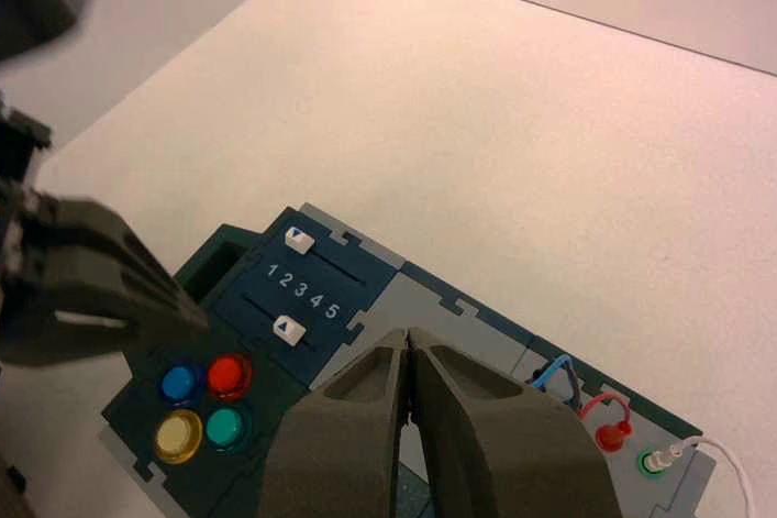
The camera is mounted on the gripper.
Q: Set the gripper width for the red button @ (230, 368): how wide is it?
A: 2.8 centimeters
Q: Can the hand, opened 1 centimeter, get around the small glossy teal-green domed button @ (226, 422)? True or false?
A: False
